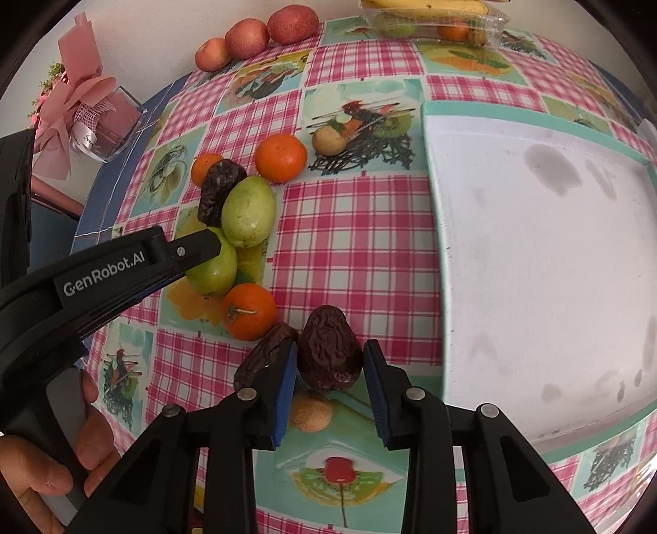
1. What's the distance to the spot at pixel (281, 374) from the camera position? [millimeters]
88
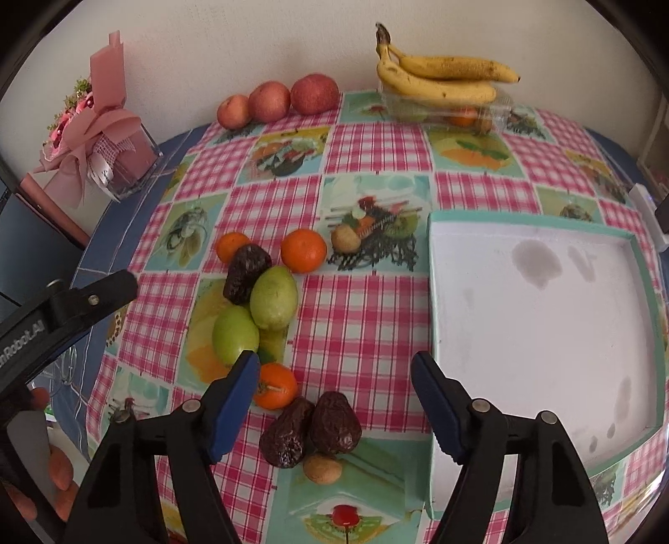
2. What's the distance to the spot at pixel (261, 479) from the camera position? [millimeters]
158
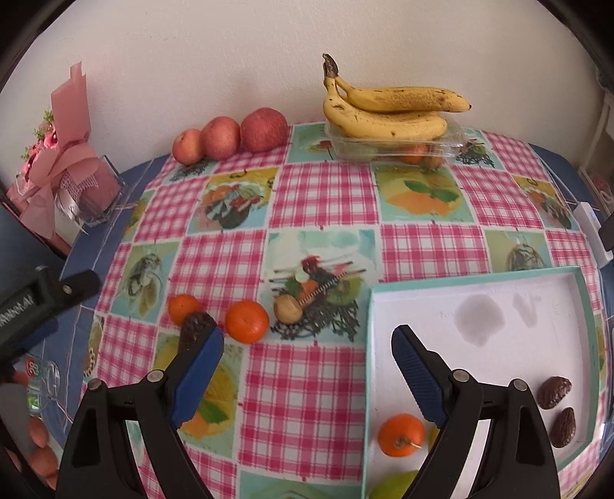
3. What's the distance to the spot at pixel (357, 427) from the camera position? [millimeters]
156
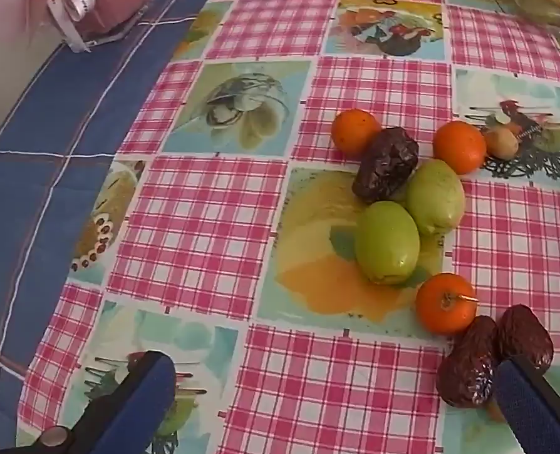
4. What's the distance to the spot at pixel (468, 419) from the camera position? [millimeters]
181
